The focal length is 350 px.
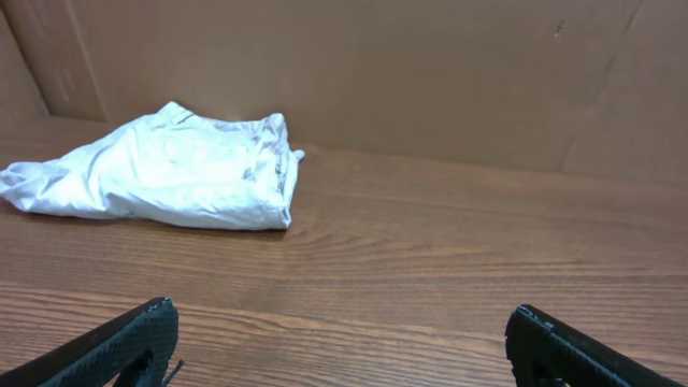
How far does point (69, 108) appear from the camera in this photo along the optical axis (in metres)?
0.605

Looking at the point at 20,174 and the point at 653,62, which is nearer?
the point at 20,174

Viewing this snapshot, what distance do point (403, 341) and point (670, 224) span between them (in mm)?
481

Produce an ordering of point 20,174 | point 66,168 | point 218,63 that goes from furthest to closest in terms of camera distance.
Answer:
1. point 218,63
2. point 66,168
3. point 20,174

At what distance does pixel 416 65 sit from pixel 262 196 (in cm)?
32.5

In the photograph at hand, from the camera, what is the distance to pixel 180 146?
503 millimetres

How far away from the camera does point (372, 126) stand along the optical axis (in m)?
0.595

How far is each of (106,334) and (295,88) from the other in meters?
0.537

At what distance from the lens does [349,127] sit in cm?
59.8

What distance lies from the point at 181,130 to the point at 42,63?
0.863ft

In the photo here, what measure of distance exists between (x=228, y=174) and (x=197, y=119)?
217mm

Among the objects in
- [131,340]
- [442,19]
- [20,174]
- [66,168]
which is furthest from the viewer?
[442,19]

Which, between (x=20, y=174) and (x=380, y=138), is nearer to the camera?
(x=20, y=174)

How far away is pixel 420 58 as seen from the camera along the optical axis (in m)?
0.532

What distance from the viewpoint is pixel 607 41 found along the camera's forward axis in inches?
20.04

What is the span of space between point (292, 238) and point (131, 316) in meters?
0.317

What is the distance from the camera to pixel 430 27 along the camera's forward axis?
1.666 ft

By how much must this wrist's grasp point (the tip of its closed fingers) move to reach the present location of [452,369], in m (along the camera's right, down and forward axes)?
(0.084, 0.103, 0.175)

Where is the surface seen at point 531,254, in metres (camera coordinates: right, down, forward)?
(0.219, 0.070, 0.408)

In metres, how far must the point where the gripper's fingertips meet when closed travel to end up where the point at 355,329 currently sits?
0.215

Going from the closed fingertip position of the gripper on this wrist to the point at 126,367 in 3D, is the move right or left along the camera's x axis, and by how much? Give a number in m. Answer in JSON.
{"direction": "left", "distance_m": 0.046}

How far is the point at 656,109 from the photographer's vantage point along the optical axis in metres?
0.558

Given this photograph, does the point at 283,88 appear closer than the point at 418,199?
No

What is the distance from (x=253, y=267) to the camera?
0.347 meters

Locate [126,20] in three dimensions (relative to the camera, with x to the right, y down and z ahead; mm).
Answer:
(-331, -262, 521)

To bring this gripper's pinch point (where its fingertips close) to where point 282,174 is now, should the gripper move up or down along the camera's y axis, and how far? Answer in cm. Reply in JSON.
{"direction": "up", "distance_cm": 5.9}

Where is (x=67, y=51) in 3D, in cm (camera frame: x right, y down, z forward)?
(-44.5, -23.0, 55.2)
